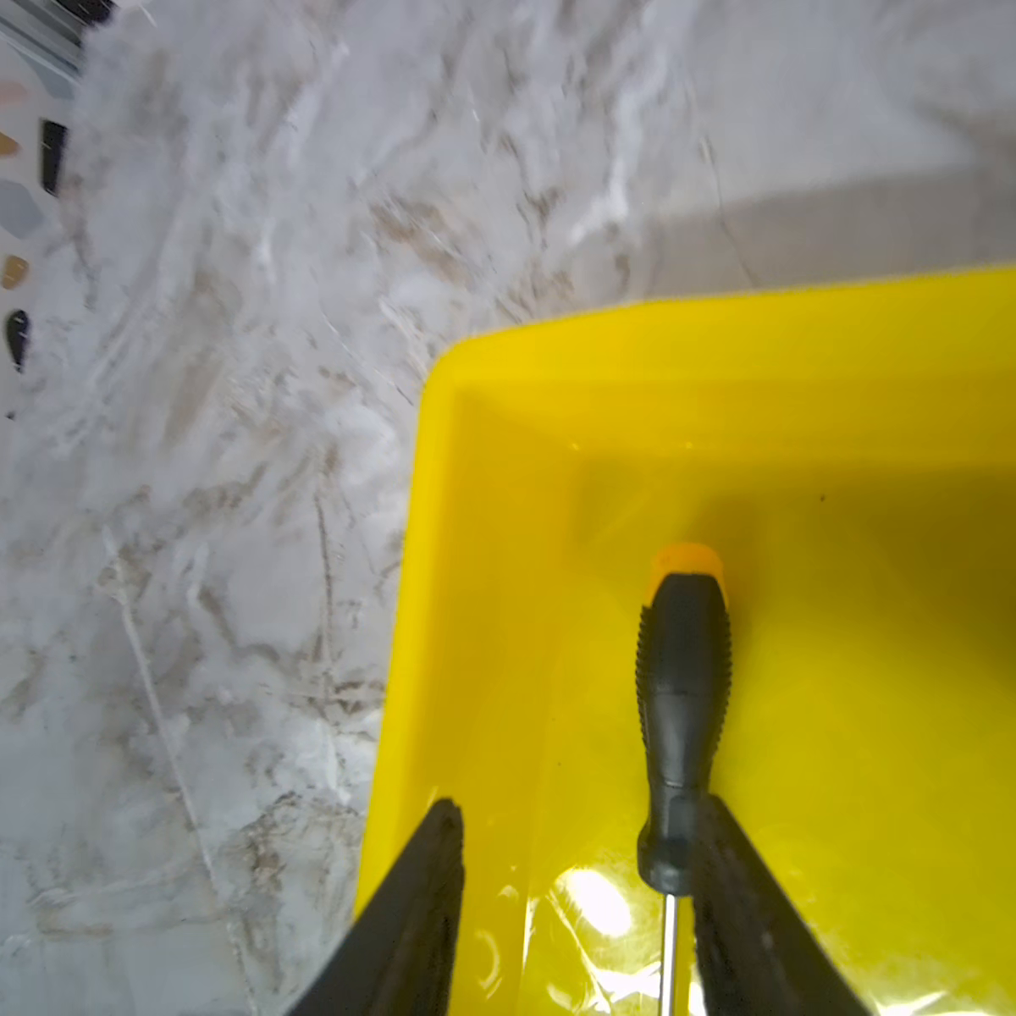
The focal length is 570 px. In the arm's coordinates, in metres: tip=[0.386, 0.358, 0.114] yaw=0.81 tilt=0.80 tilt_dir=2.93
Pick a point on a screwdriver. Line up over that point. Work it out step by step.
Screwdriver: at (682, 658)
Going straight down, the gripper lands at: (672, 759)
Error right in the picture ≈ 0.005 m
Error up in the picture ≈ 0.023 m
Picture right, in the arm's axes = (cos(yaw), sin(yaw)) = (cos(0.81), sin(0.81)) = (0.689, 0.724)
Picture up, in the arm's axes = (-sin(yaw), cos(yaw)) = (-0.724, 0.689)
Move = error right * picture right + error up * picture up = 0.005 * (0.689, 0.724) + 0.023 * (-0.724, 0.689) = (-0.013, 0.019) m
Target = tip + move = (0.386, 0.358) + (-0.013, 0.019) = (0.373, 0.377) m
Length of the move = sqrt((-0.013)^2 + 0.019^2) = 0.023 m
Lined up to begin with (within 0.02 m)? 0.023 >= 0.02, so no
